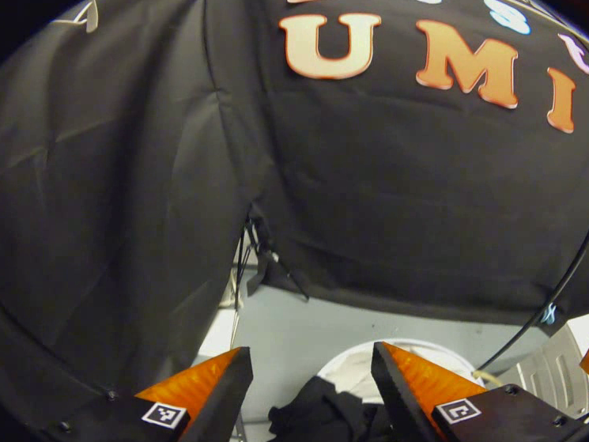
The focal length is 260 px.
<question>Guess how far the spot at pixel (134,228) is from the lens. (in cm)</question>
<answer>Roughly 61 cm.</answer>
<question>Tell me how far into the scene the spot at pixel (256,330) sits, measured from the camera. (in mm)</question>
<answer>794 mm.</answer>
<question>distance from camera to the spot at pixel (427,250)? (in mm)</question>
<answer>Close to 814 mm.</answer>
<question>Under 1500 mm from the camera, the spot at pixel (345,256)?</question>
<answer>Yep.</answer>
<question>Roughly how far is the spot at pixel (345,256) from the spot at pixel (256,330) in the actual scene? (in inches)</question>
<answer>About 18 in apart.</answer>
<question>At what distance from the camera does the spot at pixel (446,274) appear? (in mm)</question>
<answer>It's about 833 mm away.</answer>
